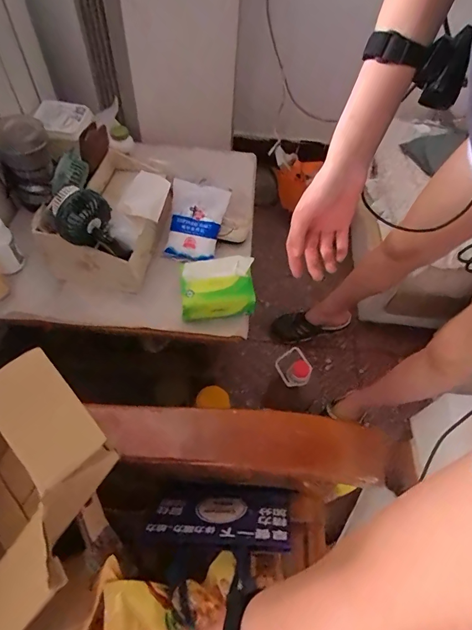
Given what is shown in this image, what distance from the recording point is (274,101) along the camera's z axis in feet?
4.731

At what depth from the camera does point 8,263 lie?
72.0cm

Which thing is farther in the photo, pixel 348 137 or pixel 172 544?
pixel 172 544

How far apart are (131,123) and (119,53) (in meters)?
0.158

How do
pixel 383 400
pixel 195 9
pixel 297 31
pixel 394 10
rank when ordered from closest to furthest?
1. pixel 394 10
2. pixel 383 400
3. pixel 195 9
4. pixel 297 31

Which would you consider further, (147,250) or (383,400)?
(383,400)

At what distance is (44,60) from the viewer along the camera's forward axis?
3.379 feet

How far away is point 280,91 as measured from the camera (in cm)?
142.0

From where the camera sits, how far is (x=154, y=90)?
1.056 metres

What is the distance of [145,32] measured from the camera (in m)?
0.959

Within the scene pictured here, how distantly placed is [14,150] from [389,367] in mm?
1141

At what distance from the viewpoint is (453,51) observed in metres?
0.366

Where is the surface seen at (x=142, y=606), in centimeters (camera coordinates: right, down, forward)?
(-11.4, 35.6, 45.5)

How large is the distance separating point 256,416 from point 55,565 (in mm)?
339

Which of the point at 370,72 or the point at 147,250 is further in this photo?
the point at 147,250

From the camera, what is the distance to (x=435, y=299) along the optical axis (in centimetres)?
110.0

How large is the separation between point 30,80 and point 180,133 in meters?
0.423

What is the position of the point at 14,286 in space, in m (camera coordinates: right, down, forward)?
(-0.396, -0.050, 0.663)

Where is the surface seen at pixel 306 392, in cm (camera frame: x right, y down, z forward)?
(21.8, 24.1, 114.9)

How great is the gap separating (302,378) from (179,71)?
3.133 ft

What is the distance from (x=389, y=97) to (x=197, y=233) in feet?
1.478

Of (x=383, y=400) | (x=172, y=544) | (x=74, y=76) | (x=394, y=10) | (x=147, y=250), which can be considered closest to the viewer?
(x=394, y=10)

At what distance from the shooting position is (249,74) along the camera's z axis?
4.227 feet
